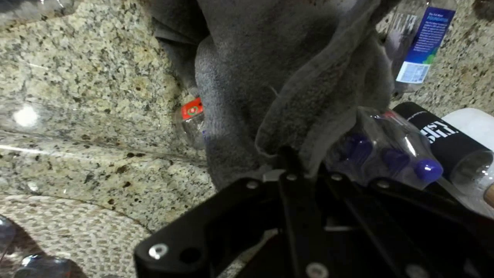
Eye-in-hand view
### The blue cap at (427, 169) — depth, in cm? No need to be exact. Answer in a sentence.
The blue cap at (427, 169) lies at roughly 38 centimeters from the camera.

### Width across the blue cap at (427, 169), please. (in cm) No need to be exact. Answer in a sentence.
The width across the blue cap at (427, 169) works out to 3 centimeters.

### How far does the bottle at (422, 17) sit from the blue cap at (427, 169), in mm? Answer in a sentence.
The direct distance between the blue cap at (427, 169) and the bottle at (422, 17) works out to 204 millimeters.

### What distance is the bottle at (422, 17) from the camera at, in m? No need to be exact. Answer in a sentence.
Measured from the camera, the bottle at (422, 17) is 0.38 meters away.

